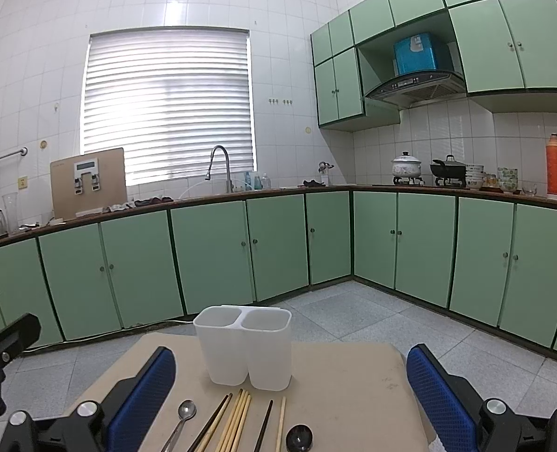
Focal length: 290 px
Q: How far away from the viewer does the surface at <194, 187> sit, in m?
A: approximately 2.25 m
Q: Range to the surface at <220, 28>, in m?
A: approximately 2.16 m
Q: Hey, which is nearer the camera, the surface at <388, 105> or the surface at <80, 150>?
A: the surface at <80, 150>
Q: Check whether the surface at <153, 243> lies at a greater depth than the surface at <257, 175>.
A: no
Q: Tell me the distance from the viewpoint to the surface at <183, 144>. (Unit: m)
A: approximately 2.18 m
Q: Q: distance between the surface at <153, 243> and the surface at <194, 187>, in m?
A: approximately 0.76 m
